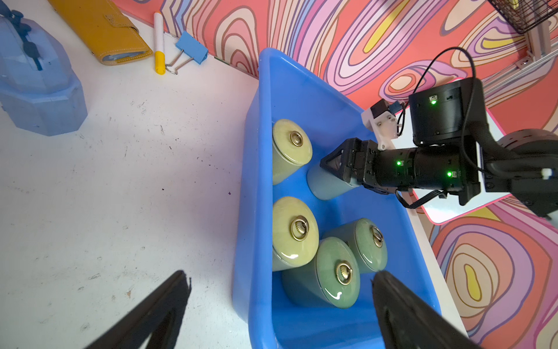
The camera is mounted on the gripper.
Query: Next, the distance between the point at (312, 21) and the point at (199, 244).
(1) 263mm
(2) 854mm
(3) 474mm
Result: 3
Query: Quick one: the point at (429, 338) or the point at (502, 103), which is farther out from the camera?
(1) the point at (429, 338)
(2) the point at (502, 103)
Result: 2
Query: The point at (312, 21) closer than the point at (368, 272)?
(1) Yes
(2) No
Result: 2
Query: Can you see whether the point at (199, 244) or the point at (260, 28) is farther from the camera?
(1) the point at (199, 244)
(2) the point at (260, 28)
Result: 2
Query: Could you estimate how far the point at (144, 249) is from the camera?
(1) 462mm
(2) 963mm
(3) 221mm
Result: 3
